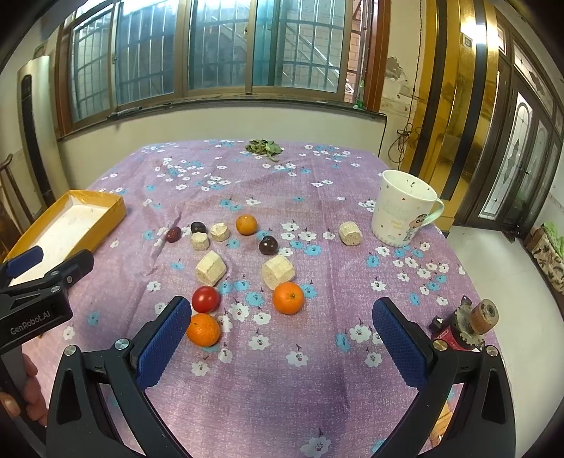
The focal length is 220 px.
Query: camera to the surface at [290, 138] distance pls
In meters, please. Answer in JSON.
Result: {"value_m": 1.29}
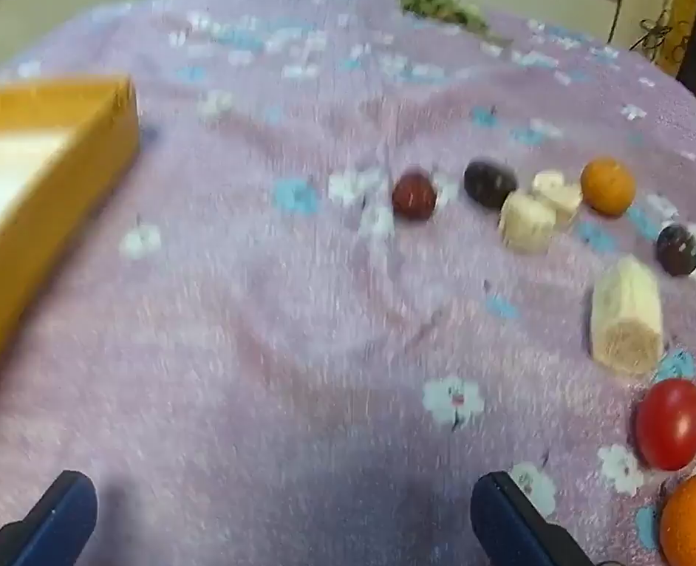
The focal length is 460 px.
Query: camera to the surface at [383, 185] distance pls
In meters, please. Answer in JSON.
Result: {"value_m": 0.21}
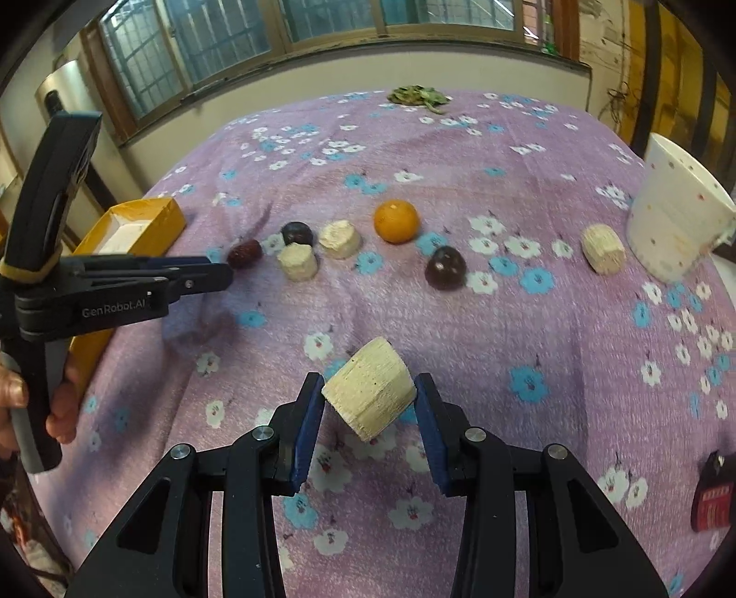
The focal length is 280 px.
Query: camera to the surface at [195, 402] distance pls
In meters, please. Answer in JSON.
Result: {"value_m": 0.15}
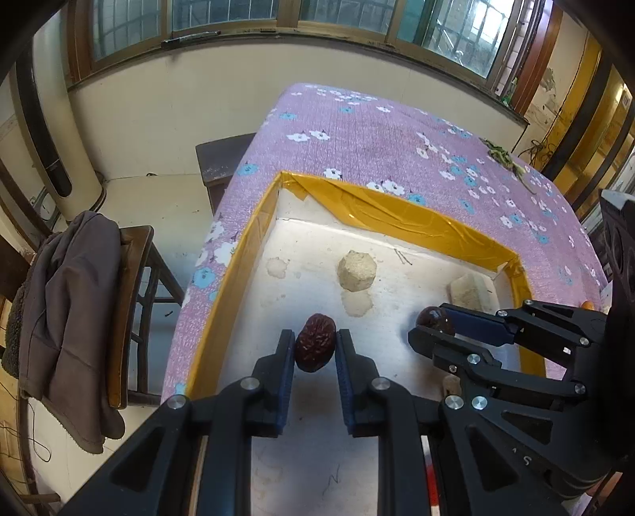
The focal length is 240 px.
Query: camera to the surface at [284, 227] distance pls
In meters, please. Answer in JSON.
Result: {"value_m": 0.18}
